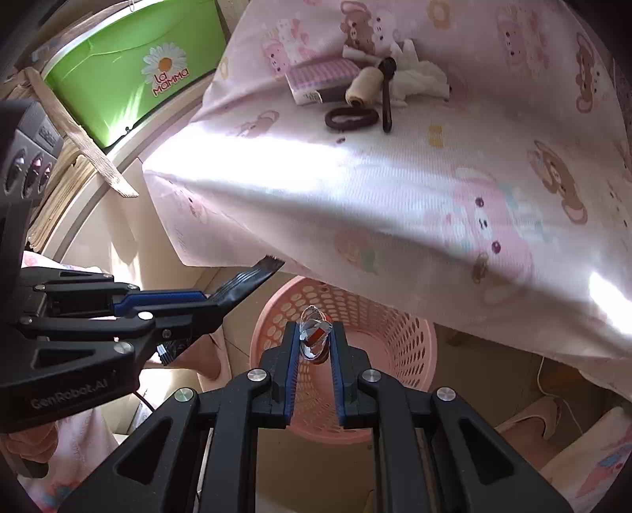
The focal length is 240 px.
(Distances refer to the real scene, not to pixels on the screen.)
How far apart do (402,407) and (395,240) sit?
0.07 m

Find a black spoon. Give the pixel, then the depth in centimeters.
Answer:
(387, 95), 15.6 centimeters

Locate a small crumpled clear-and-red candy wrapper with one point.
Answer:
[314, 330]

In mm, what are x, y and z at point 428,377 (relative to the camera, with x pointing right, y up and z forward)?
(133, -131, 242)

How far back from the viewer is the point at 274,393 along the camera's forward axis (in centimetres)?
7.5

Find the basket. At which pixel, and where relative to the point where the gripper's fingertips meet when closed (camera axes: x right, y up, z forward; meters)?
[399, 347], offset (0.150, -0.111, 0.274)

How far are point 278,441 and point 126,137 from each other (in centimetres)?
69.0

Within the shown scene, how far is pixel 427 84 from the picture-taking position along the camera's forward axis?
16.0 cm

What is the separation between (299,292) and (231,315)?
308 mm

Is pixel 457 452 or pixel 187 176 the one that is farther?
pixel 187 176

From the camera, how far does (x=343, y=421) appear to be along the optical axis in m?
0.07

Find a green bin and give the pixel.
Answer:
(130, 75)

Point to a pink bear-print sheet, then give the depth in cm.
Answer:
[434,190], 11.5 cm

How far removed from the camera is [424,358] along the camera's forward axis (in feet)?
0.89

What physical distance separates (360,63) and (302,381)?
493mm

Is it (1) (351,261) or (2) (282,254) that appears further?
(2) (282,254)

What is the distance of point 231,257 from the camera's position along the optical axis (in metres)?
0.26

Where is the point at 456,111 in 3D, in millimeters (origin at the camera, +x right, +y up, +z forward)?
(127, 139, 157)

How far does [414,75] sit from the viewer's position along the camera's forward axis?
0.16 m

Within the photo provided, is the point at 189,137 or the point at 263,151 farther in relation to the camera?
the point at 189,137

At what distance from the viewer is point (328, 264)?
0.15m

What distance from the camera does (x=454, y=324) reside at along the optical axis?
12.3 centimetres
